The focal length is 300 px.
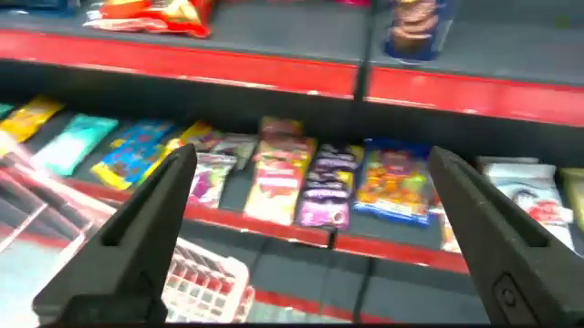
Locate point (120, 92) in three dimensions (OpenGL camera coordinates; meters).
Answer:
(-0.510, 0.230, -0.865)

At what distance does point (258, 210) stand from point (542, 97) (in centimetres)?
53.5

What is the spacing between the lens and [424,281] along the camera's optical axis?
38.15 inches

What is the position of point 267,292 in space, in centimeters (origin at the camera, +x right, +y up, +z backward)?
(-8.4, -40.0, -97.0)

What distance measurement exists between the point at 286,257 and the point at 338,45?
79.8 cm

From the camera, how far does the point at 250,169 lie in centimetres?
77.7

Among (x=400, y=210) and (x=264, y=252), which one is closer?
(x=400, y=210)

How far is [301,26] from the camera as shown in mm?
416

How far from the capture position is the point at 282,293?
965 millimetres

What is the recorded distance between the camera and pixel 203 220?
716 millimetres

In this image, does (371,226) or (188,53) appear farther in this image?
(371,226)

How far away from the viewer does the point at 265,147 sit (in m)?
0.797

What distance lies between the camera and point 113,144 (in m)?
0.834

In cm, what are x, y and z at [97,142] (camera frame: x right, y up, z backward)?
(-55.5, 7.9, -82.8)

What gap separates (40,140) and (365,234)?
3.120ft

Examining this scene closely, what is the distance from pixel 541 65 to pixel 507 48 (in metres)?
0.044

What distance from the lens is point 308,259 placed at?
39.94 inches

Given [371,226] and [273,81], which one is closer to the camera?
[273,81]

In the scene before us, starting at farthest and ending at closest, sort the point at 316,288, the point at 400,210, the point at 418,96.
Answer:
the point at 316,288
the point at 400,210
the point at 418,96

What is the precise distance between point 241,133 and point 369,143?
0.378m

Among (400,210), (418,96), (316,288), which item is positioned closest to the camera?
(418,96)

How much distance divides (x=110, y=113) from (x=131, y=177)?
0.984ft

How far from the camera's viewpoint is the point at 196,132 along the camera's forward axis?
2.787ft
